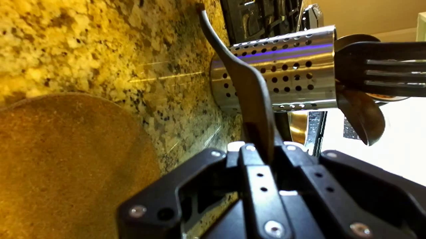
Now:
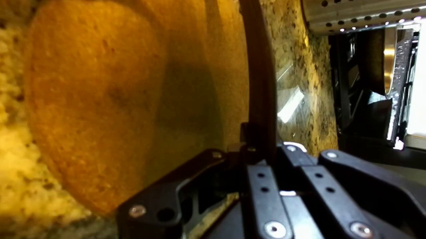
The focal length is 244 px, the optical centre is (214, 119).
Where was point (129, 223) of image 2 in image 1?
on the gripper
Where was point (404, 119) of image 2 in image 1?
hidden
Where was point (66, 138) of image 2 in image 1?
out of view
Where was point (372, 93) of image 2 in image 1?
hidden
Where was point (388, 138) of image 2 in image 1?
hidden
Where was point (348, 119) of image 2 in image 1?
hidden
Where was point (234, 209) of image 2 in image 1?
on the gripper
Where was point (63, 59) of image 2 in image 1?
out of view
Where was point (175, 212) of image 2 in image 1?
on the gripper
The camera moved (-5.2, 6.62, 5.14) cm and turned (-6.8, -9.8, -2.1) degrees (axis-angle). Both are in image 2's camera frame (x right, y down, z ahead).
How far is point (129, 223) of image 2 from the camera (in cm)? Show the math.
In image 1: it moves with the camera, so can't triangulate
Depth ≈ 7.8 cm
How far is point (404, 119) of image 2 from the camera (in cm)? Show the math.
In image 1: hidden, so can't triangulate
Depth ≈ 51.2 cm
